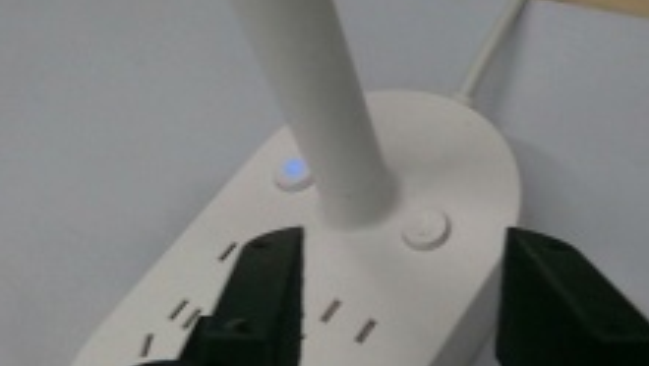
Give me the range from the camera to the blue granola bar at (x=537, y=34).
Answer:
I don't see the blue granola bar anywhere in the frame.
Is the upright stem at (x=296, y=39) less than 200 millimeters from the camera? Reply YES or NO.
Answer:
YES
